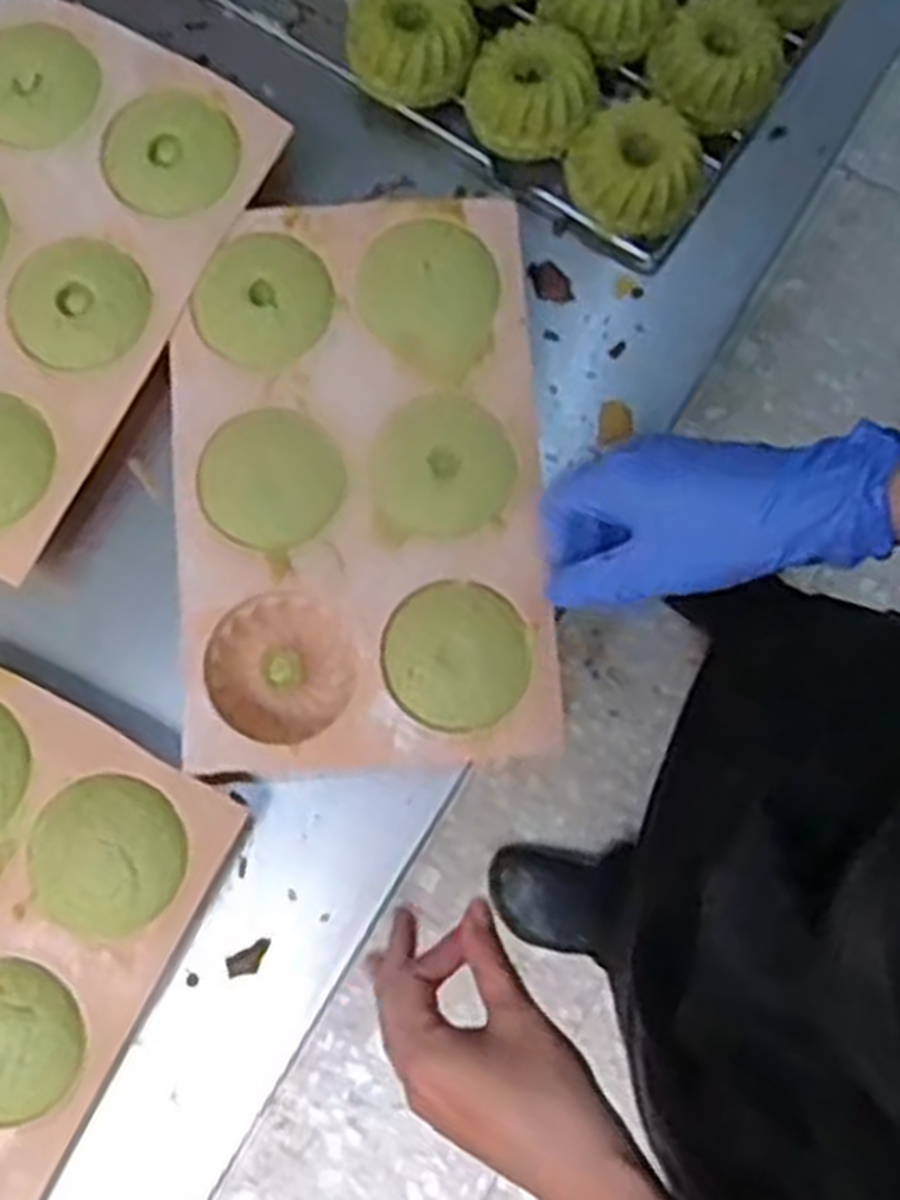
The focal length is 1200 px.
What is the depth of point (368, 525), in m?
0.56
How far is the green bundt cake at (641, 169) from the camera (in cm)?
59.8
